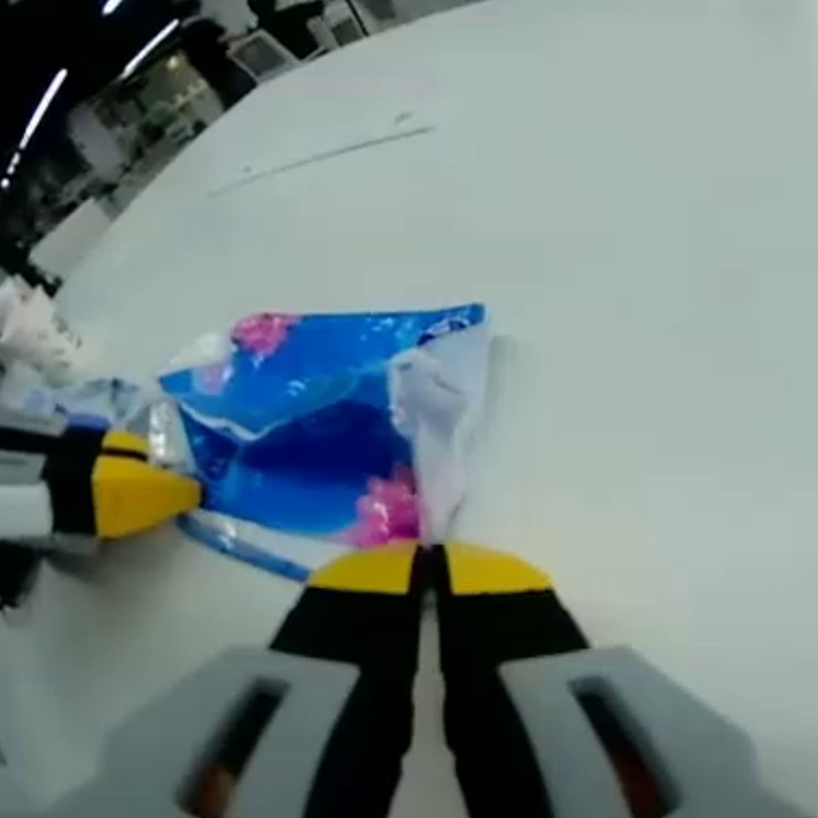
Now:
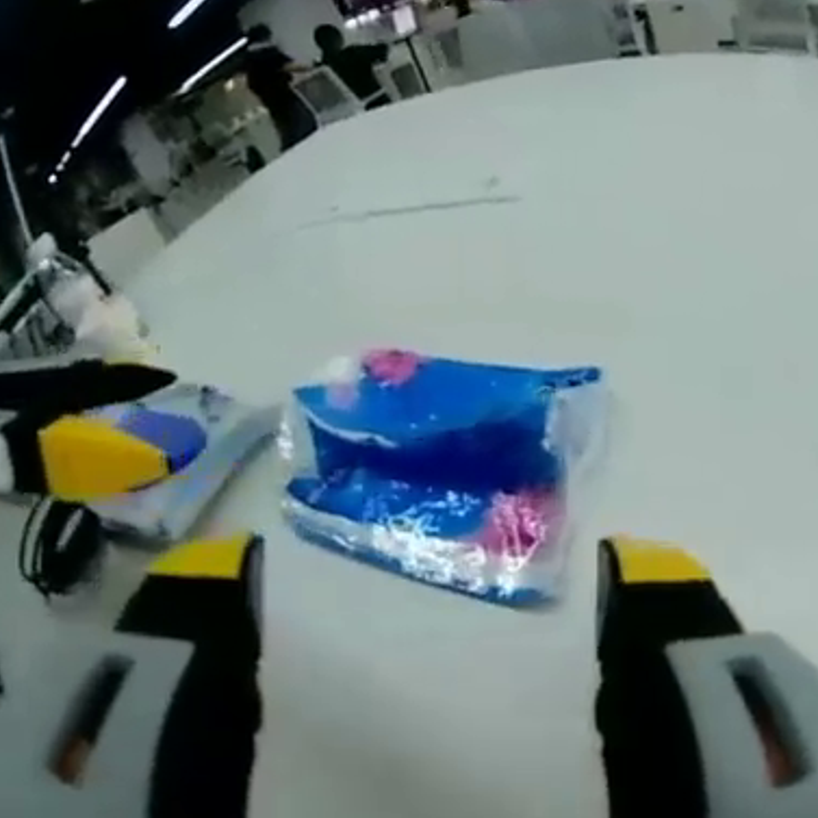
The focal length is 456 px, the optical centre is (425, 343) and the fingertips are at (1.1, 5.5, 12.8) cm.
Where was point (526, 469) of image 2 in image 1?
[396, 443]
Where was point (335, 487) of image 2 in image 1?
[216, 478]
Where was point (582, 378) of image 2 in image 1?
[465, 319]
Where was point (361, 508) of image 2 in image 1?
[240, 503]
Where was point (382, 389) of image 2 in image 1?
[256, 361]
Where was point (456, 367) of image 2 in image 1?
[332, 322]
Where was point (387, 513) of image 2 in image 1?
[262, 506]
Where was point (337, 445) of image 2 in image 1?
[207, 434]
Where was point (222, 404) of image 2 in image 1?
[128, 397]
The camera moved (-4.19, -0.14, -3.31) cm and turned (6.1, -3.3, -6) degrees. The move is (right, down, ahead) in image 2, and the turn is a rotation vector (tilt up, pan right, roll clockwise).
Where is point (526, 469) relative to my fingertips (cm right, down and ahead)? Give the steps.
Same point in image 1: (396, 443)
Lens distortion: small
Corrected for the turn = (396, 443) rotated by (-6.1, 3.3, 6) degrees = (409, 493)
Parallax in x = 409 − 526 = -117 px
Pixels from centre = 409 − 425 = -16 px
Depth = (focal length × move right − pixels from centre × move ahead) / parallax = (456 × (-4.19) − (-16) × (-3.31)) / (-117) = (-1910.64 − 52.96) / (-117) = -1963.6 / (-117) = 16.8 cm
Right of the camera ≈ 3.9 cm
Down from the camera ≈ 4.9 cm
Offset = (right, down, depth) − fingertips = (3.9, 4.9, 16.8) − (1.1, 5.5, 12.8) = (2.8, -0.6, 4.0) cm
Is that point where the fingertips would close? no
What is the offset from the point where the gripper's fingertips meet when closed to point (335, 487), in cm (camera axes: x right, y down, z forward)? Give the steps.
Same point in image 1: (216, 478)
Lens distortion: too large to triangulate
Estimated depth ≈ 20.3 cm
Right of the camera ≈ -4.2 cm
Down from the camera ≈ 6.7 cm
Offset = (right, down, depth) − fingertips = (-4.2, 6.7, 20.3) − (1.1, 5.5, 12.8) = (-5.3, 1.2, 7.5) cm
Is that point where the fingertips would close? no
